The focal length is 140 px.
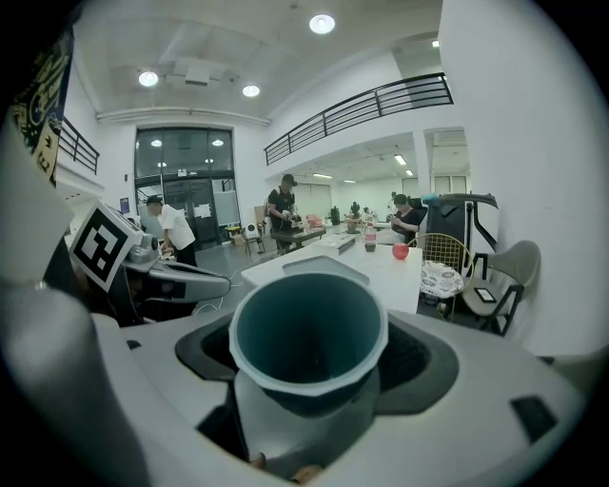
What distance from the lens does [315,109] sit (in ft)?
11.211

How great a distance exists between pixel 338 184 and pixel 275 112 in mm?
4135

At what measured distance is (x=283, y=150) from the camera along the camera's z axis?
479.3cm

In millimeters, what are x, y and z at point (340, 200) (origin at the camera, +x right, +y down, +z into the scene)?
(1529, -1924, 6640)

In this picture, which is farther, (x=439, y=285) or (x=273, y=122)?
(x=273, y=122)

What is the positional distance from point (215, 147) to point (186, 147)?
3.605ft

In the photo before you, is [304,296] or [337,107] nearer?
[304,296]

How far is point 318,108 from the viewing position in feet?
10.961

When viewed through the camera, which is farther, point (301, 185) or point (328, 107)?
point (301, 185)

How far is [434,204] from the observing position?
1.037 meters

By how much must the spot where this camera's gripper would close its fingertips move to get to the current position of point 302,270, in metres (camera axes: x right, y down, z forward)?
(-0.019, 0.078, 0.507)

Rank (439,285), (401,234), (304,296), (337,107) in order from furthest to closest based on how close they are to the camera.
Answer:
(337,107), (401,234), (439,285), (304,296)

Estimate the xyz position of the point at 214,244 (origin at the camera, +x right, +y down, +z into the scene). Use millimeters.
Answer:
(-3595, 173, 4954)

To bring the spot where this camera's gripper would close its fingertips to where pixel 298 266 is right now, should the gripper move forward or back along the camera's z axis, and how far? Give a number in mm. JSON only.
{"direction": "forward", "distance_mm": 560}

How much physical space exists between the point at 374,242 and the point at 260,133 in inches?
268.20

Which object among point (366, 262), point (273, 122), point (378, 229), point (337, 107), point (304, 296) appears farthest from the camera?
point (273, 122)

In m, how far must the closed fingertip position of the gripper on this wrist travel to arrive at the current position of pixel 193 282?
0.122

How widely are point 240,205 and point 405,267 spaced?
5.889 meters

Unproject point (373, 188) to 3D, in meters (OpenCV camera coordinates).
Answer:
(2.968, -2.350, 6.004)

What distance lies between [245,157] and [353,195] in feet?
16.232

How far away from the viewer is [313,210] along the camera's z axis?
666.6cm

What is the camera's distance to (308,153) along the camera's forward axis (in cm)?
389.9

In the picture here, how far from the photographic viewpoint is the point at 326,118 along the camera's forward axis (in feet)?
10.596

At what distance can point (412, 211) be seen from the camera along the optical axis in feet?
5.316

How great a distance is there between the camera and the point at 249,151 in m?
5.085

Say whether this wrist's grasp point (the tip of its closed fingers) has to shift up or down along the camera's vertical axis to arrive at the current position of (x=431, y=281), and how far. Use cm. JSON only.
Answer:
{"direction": "down", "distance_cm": 22.6}

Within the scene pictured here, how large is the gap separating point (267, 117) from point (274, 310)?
282.12 inches
